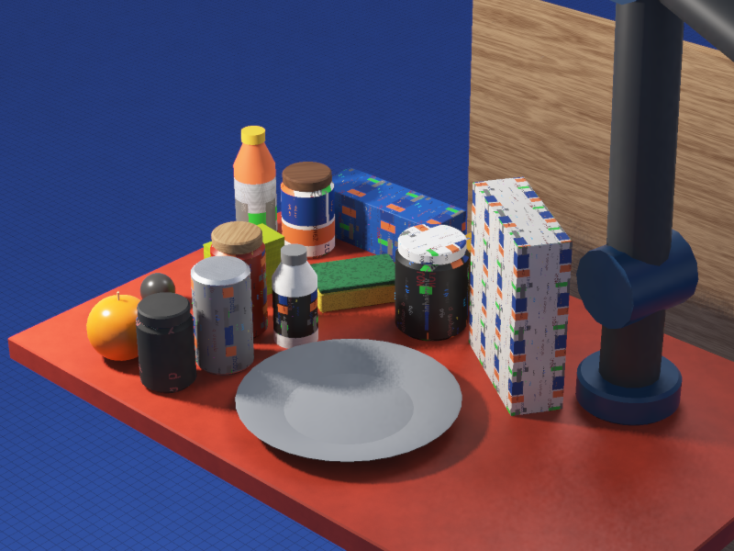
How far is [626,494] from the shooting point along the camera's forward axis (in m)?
1.711

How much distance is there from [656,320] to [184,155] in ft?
8.503

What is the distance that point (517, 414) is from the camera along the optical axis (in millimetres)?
1838

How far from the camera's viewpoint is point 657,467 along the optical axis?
1751 mm

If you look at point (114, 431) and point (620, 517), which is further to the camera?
point (114, 431)

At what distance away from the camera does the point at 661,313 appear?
5.879 feet

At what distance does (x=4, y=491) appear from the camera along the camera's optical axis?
2991 millimetres

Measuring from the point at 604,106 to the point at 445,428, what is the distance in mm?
747

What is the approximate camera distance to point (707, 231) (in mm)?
2320

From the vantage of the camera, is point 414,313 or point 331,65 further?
point 331,65

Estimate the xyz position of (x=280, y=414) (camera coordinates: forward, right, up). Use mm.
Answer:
(1832, -94, -150)

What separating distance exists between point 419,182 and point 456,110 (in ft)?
1.486

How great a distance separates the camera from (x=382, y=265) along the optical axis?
207.3cm

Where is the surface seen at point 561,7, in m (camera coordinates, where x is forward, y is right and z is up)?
(2.374, 0.273, 0.374)

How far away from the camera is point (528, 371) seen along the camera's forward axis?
1.814 meters

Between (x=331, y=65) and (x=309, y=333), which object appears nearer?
(x=309, y=333)

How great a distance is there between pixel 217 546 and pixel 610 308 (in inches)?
49.76
